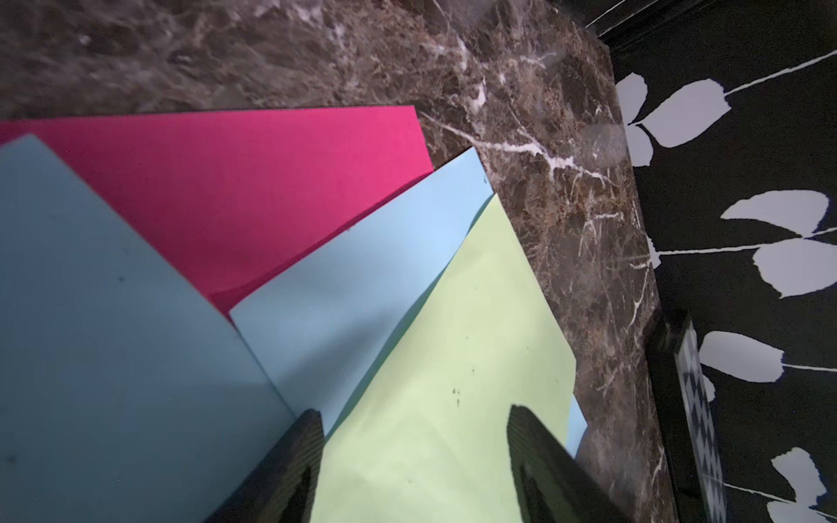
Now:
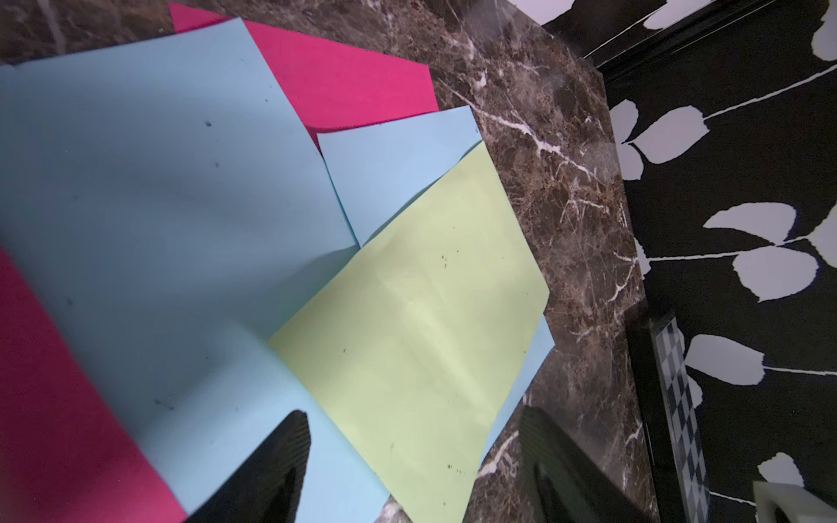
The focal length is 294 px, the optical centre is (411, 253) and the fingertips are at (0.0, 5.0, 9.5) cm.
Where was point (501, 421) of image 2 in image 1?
out of view
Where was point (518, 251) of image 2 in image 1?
[544, 330]
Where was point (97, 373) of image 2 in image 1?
out of view
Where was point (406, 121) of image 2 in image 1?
[390, 206]
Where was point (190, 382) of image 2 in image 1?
out of view
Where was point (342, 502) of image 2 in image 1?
out of view
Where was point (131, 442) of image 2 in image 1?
out of view
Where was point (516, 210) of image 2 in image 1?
[533, 266]
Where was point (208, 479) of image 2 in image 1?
out of view
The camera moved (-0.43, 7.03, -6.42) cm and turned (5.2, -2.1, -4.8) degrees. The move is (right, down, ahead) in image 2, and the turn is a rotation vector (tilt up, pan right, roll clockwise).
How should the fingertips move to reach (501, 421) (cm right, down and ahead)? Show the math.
In image 1: out of view, so can't triangulate
Depth by eye ≈ 21.2 cm
Right of the camera ≈ 6.5 cm
Down from the camera ≈ 11.4 cm
Offset = (right, down, depth) - fingertips = (6.5, 11.4, 21.2) - (0.0, 5.0, 9.5) = (6.5, 6.4, 11.7) cm
Between the fingers? no
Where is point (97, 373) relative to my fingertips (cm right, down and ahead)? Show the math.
In image 1: out of view, so can't triangulate
Depth by eye ≈ 9.3 cm
Right of the camera ≈ -9.9 cm
Down from the camera ≈ 3.6 cm
Offset = (right, down, depth) - fingertips = (-9.9, 3.6, 9.3) - (0.0, 5.0, 9.5) = (-9.9, -1.4, -0.2) cm
Between the fingers? no
